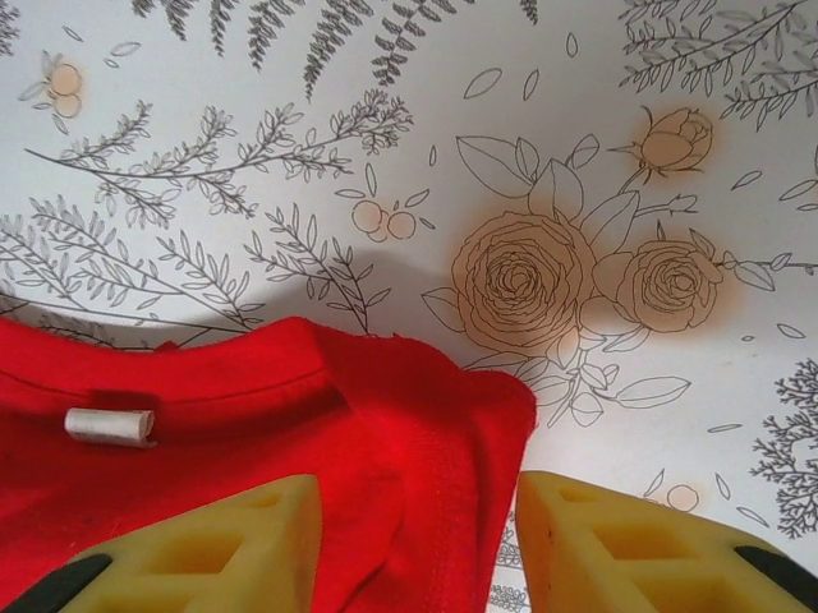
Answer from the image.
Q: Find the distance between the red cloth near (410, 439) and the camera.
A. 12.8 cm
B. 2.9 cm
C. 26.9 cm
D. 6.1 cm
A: A. 12.8 cm
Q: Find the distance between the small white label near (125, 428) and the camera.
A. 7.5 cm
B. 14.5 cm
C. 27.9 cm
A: B. 14.5 cm
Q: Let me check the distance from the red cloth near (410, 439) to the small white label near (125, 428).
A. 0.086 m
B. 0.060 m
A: A. 0.086 m
